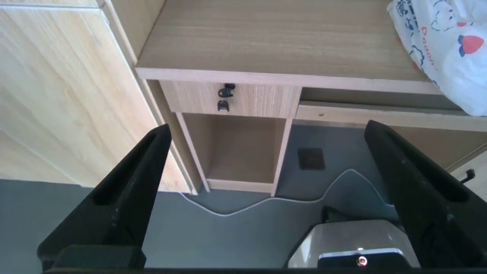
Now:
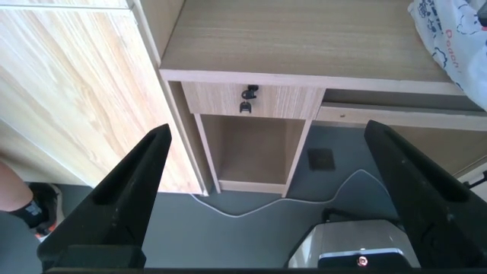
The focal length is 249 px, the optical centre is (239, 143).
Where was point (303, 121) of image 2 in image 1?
[284, 120]
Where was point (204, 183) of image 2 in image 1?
[192, 182]
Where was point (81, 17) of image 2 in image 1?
[52, 16]
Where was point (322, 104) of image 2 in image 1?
[300, 103]
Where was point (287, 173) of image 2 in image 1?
[274, 172]
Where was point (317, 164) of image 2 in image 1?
[307, 163]
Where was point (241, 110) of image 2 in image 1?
[219, 109]
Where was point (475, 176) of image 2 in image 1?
[459, 175]
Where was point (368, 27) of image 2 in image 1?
[347, 26]
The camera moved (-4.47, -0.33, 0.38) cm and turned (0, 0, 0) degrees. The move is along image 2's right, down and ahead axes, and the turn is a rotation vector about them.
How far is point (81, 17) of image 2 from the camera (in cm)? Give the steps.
Match in image 1: (52, 16)
Lens distortion: small
Without the rotation = (52, 16) rotated by (0, 0, 0) degrees = (52, 16)
Shift in x = 52 - 81 = -29 px
Pixels from centre = 52 - 239 = -187 px
Depth = (focal length * move right - pixels from centre * move ahead) / shift = (249 * (-4.47) - (-187) * 0.38) / (-29) = (-1113.03 - (-71.06)) / (-29) = -1041.97 / (-29) = 35.9 cm
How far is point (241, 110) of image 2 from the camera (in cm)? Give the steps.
Match in image 1: (219, 109)
Lens distortion: small
Without the rotation = (219, 109) rotated by (0, 0, 0) degrees = (219, 109)
Shift in x = 219 - 241 = -22 px
Pixels from centre = 219 - 239 = -20 px
Depth = (focal length * move right - pixels from centre * move ahead) / shift = (249 * (-4.47) - (-20) * 0.38) / (-22) = (-1113.03 - (-7.6)) / (-22) = -1105.43 / (-22) = 50.2 cm
